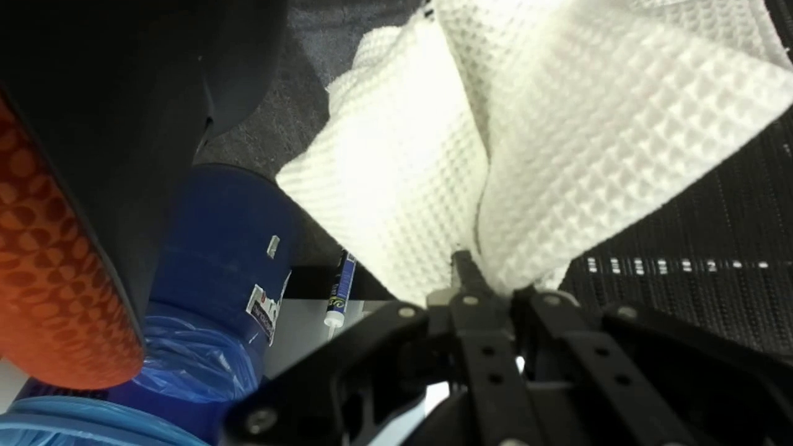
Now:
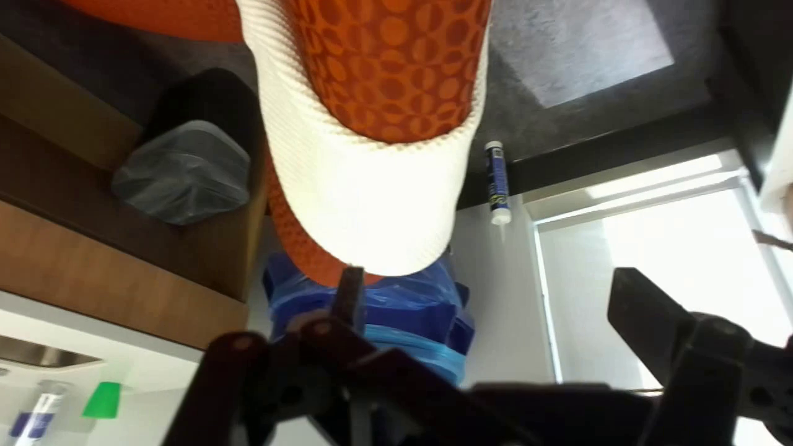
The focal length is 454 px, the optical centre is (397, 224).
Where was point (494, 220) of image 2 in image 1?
[326, 321]
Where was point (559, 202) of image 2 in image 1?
hidden
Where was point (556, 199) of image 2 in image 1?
hidden
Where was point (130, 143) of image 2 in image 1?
out of view
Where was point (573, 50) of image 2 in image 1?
hidden
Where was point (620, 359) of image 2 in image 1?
out of view
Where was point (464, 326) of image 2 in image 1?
hidden
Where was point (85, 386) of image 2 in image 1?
out of view
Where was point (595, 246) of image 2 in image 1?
hidden
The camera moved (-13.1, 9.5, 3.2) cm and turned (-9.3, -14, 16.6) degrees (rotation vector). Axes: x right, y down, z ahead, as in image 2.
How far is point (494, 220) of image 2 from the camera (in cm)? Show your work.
Match in image 1: (326, 321)
Lens distortion: small
Without the rotation = (326, 321) rotated by (9.3, 14, -16.6) degrees = (456, 246)
Parallax in x = 456 - 494 = -38 px
Pixels from centre = 456 - 397 = 59 px
Depth = (focal length * move right - pixels from centre * move ahead) / parallax = (454 * (-13.1) - 59 * 3.2) / (-38) = (-5947.4 - 188.8) / (-38) = -6136.2 / (-38) = 161.5 cm
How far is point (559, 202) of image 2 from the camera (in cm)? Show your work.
Match in image 1: hidden, so can't triangulate
Depth by eye: about 173.9 cm
